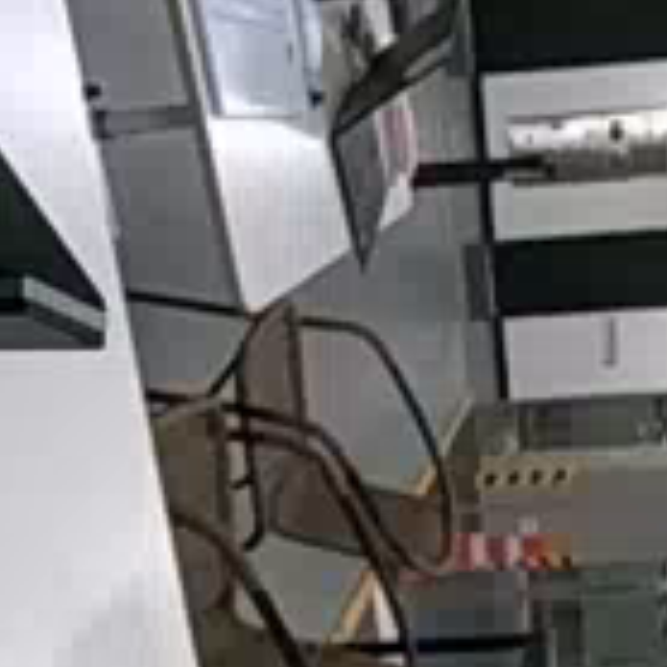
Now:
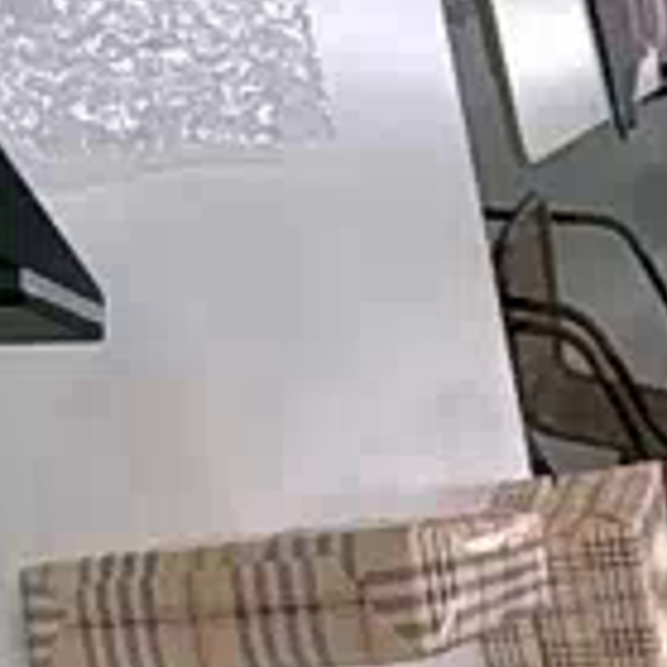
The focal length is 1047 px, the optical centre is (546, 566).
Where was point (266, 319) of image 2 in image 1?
out of view
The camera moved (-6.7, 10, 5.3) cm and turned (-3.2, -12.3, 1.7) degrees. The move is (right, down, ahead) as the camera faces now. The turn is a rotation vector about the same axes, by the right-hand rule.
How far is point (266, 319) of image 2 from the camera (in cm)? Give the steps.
Same point in image 1: out of view, so can't triangulate
Depth by eye: about 38.0 cm
